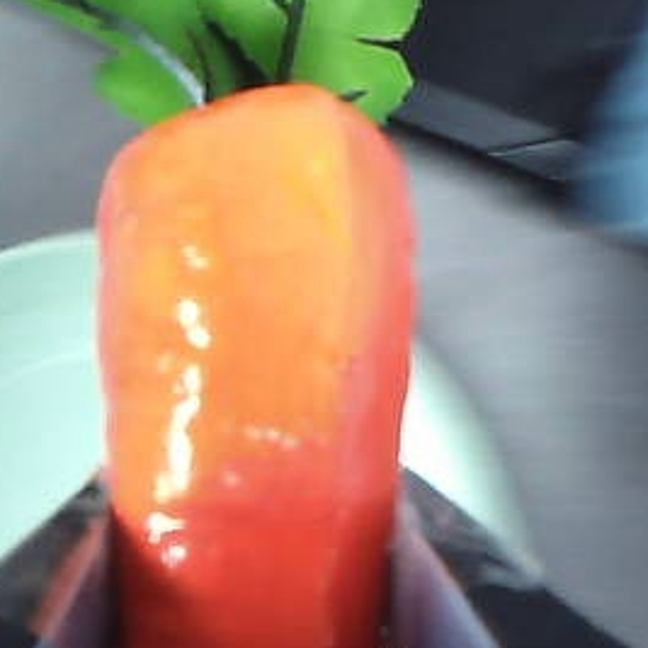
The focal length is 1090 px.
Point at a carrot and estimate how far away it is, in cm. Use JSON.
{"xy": [253, 212], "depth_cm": 11.1}
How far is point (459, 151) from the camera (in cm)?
32.0
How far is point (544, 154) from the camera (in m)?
0.304
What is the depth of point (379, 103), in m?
0.129
